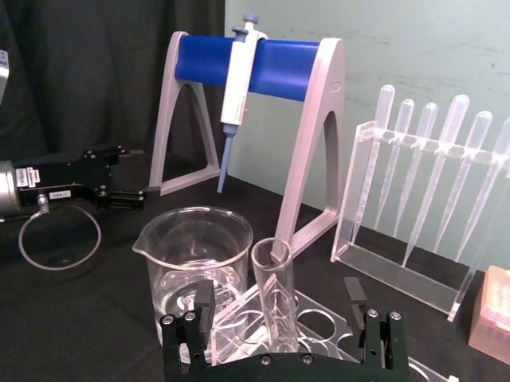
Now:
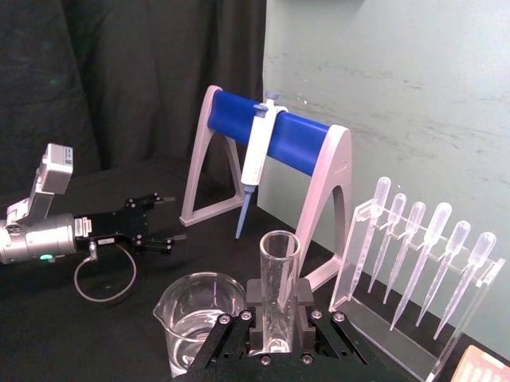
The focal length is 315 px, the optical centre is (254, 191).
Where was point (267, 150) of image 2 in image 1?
[249, 83]
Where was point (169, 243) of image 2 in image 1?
[141, 194]
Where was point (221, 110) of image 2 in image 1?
[190, 55]
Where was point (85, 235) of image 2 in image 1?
[31, 185]
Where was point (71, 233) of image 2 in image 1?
[12, 183]
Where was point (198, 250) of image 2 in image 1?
hidden
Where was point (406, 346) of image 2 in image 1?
[420, 283]
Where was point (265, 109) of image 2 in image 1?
[245, 32]
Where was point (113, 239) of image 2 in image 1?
[69, 193]
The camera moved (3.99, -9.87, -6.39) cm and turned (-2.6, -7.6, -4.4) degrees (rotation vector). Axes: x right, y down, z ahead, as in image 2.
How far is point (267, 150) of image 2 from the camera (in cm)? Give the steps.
Match in image 1: (249, 83)
Lens distortion: small
Without the rotation = (249, 83) rotated by (2.6, 7.6, 4.4) degrees = (300, 67)
Shift in y = 67 - 150 = -83 px
Pixels from centre = 67 - 191 = -124 px
Depth = (focal length * move down - pixels from centre * move ahead) / shift = (315 * (-9.87) - (-124) * (-6.39)) / (-83) = (-3109.05 - 792.36) / (-83) = -3901.41 / (-83) = 47.0 cm
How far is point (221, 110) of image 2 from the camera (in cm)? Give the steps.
Match in image 1: (190, 55)
Lens distortion: small
Without the rotation = (190, 55) rotated by (2.6, 7.6, 4.4) degrees = (243, 37)
Shift in y = 37 - 110 = -73 px
Pixels from centre = 37 - 191 = -154 px
Depth = (focal length * move down - pixels from centre * move ahead) / shift = (315 * (-9.87) - (-154) * (-6.39)) / (-73) = (-3109.05 - 984.06) / (-73) = -4093.11 / (-73) = 56.1 cm
